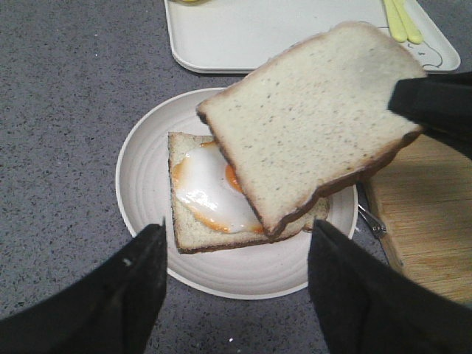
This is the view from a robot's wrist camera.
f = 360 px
I'm curious how wide the bread at <305, 128> is. Reply in plain English.
9.8 cm wide.
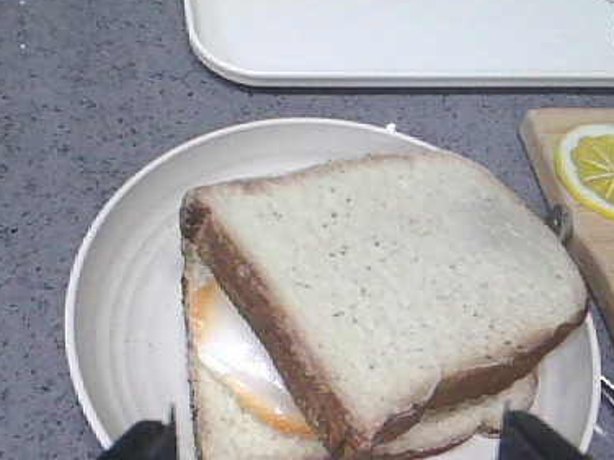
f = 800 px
I'm curious how wide the sandwich is. Reply in plain English.
15.1 cm wide.
